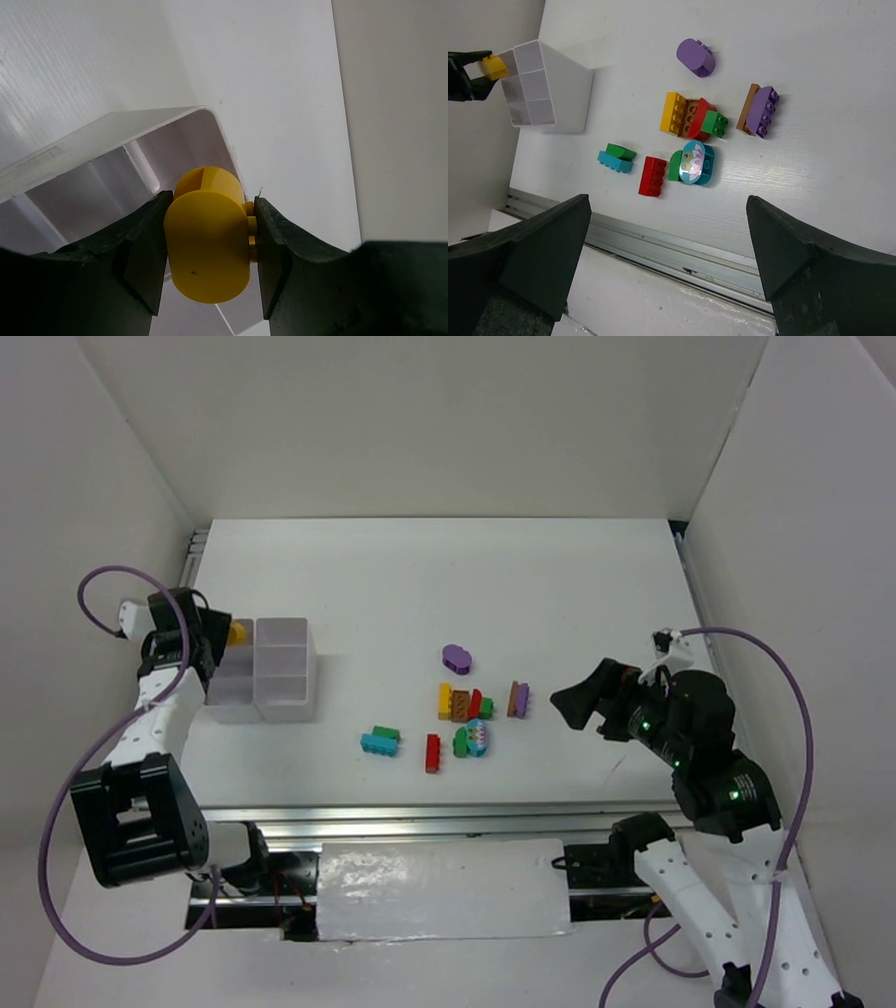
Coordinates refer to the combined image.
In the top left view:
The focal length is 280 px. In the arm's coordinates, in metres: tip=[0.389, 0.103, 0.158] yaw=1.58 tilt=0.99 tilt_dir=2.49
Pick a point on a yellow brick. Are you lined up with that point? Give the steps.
Yellow brick: pixel (208, 245)
Going straight down, the gripper lands at: (112, 169)
Offset right in the picture ~ -0.023 m (as if seen from straight overhead; perspective puts the point's pixel right of the landing spot)
Offset up in the picture ~ -0.010 m
Picture right, in the arm's axes = (cos(yaw), sin(yaw)) = (cos(1.58), sin(1.58)) = (-0.009, 1.000)
Picture up, in the arm's axes = (-sin(yaw), cos(yaw)) = (-1.000, -0.009)
Move = offset right * picture right + offset up * picture up = -0.023 * (-0.009, 1.000) + (-0.010) * (-1.000, -0.009) = (0.010, -0.023) m
New position = tip + move = (0.389, 0.103) + (0.010, -0.023) = (0.399, 0.080) m
Distance to move = sqrt(0.010**2 + (-0.023)**2) = 0.025 m
Lined up (within 0.02 m)? 0.025 >= 0.02, so no
